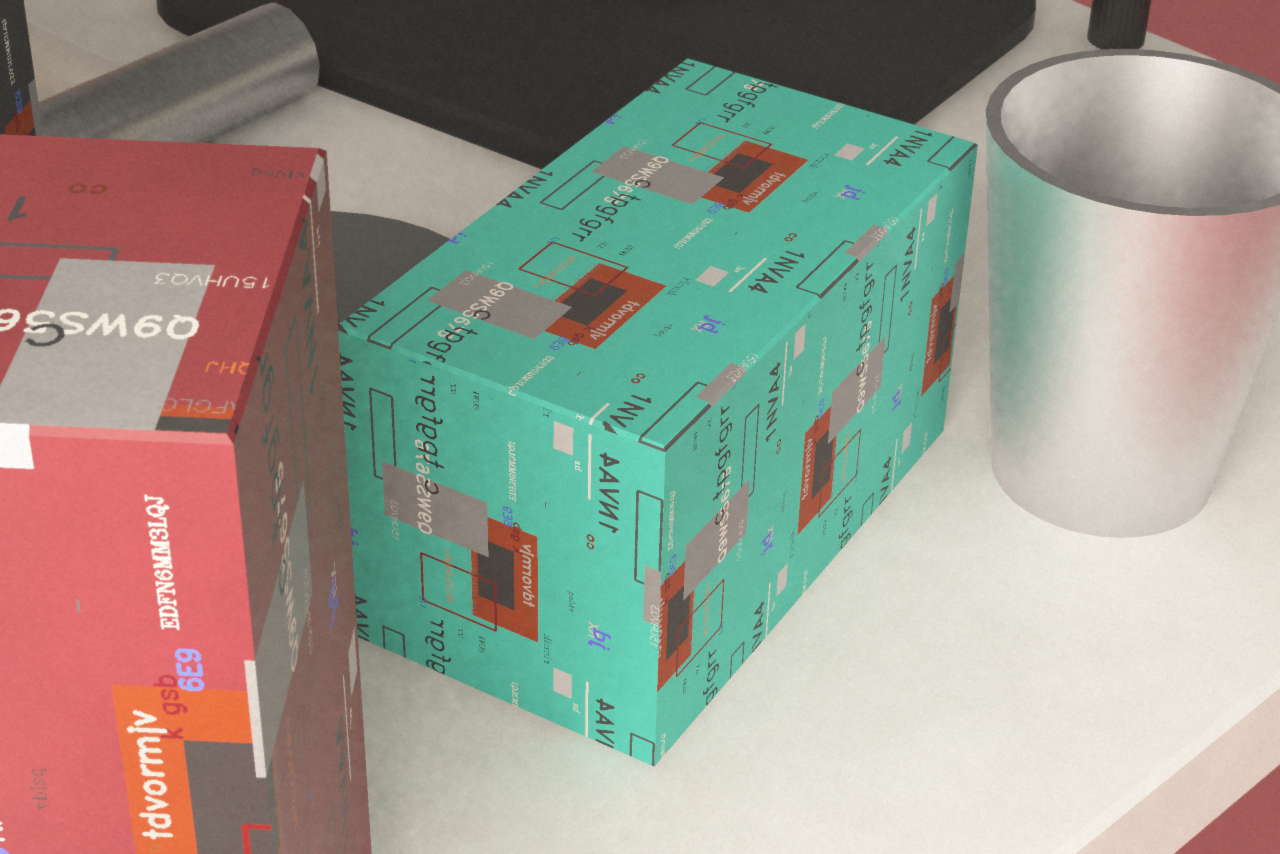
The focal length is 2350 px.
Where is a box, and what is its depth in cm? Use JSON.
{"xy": [651, 398], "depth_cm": 40.4}
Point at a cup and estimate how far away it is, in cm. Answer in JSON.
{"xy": [1127, 285], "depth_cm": 45.1}
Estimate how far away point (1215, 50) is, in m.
2.022
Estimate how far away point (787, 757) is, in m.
0.439
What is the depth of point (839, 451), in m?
0.468
